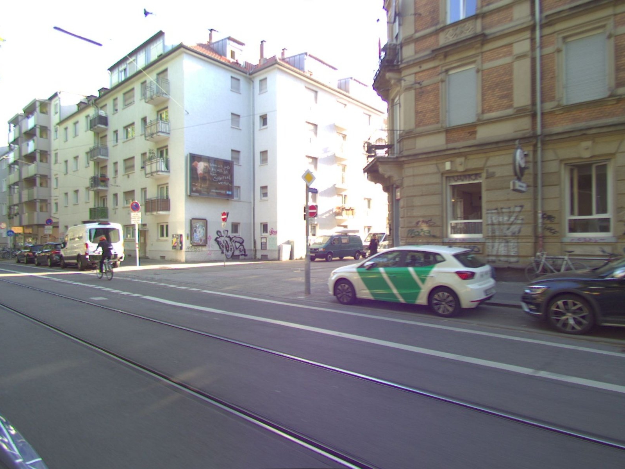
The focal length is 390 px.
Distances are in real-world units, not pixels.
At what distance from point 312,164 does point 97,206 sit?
816 inches

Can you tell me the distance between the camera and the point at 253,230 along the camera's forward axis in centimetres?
3062

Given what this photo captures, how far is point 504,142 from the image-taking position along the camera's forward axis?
12864 mm

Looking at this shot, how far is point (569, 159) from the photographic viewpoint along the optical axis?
39.6 ft

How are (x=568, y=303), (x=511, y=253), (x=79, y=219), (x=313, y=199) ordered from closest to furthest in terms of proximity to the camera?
(x=568, y=303) → (x=511, y=253) → (x=313, y=199) → (x=79, y=219)

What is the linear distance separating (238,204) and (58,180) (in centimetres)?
2710

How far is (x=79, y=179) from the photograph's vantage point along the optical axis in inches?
1530

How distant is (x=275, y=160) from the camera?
29047mm

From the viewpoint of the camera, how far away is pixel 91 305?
9.30 m

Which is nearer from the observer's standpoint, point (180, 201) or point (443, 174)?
point (443, 174)

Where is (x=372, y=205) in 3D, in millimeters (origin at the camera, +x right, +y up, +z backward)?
(6045, 2795, -39024)

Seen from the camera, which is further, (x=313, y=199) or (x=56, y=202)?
(x=56, y=202)

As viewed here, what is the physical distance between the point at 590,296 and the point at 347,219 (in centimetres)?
2776

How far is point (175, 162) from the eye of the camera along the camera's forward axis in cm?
2725

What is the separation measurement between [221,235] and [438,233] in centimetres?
1817

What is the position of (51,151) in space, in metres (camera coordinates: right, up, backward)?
(-30.60, 9.40, -45.54)

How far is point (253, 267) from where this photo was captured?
23.3 m

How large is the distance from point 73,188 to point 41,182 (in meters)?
12.5

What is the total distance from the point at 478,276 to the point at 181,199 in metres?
22.7

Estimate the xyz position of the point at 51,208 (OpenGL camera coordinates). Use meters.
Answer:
(-30.37, 2.89, -45.27)

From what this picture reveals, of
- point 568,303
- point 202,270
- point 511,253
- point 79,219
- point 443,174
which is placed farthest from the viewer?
point 79,219

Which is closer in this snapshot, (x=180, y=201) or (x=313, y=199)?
(x=180, y=201)

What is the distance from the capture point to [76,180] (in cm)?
3936
